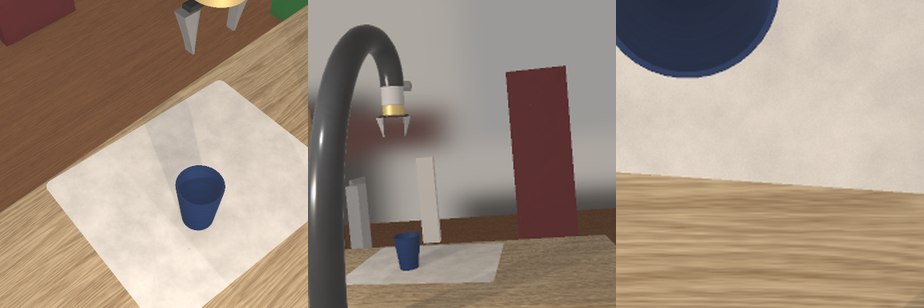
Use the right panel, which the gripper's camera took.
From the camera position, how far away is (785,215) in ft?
1.934

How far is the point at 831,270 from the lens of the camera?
0.603 meters

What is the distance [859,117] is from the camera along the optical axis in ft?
1.874

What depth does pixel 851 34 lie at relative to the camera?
1.819 ft

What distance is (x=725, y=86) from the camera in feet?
1.836

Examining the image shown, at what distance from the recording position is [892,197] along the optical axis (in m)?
0.590
